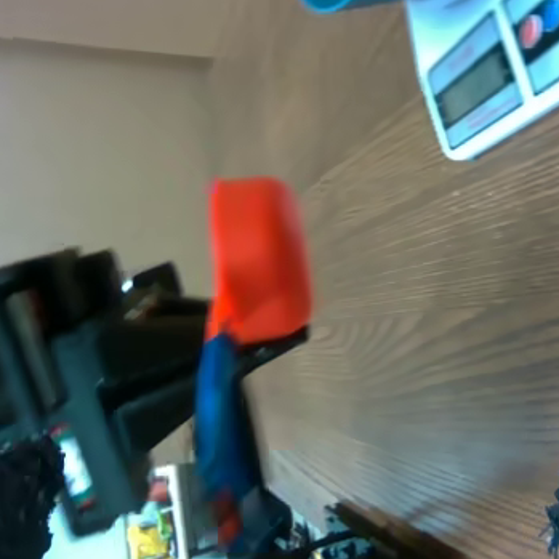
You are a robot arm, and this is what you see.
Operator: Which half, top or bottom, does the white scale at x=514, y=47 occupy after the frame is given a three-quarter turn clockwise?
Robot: top
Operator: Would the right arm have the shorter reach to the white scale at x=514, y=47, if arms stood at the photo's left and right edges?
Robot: yes
